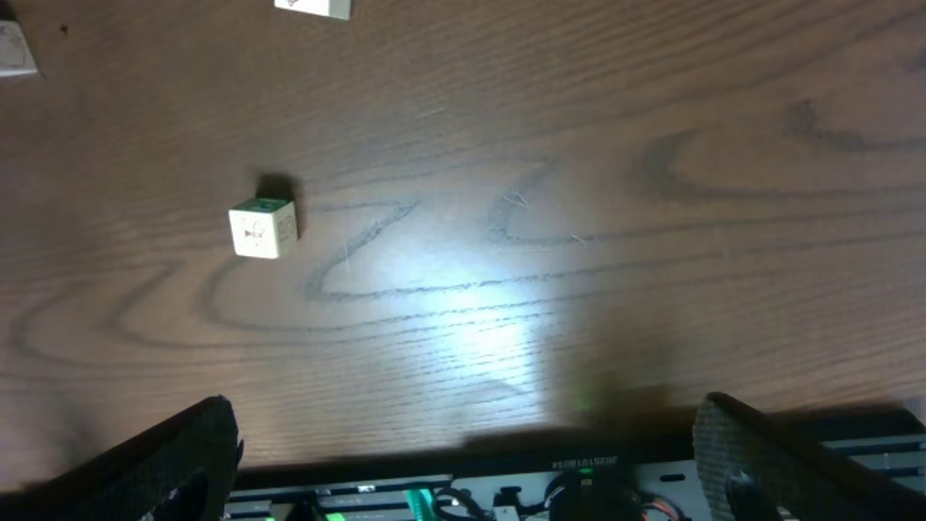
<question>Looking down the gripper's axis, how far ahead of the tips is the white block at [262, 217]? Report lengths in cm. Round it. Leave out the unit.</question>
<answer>20</answer>
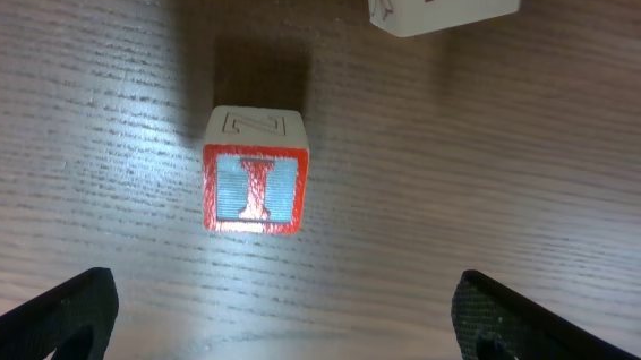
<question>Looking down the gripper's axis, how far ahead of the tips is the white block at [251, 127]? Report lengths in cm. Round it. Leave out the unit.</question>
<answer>3</answer>
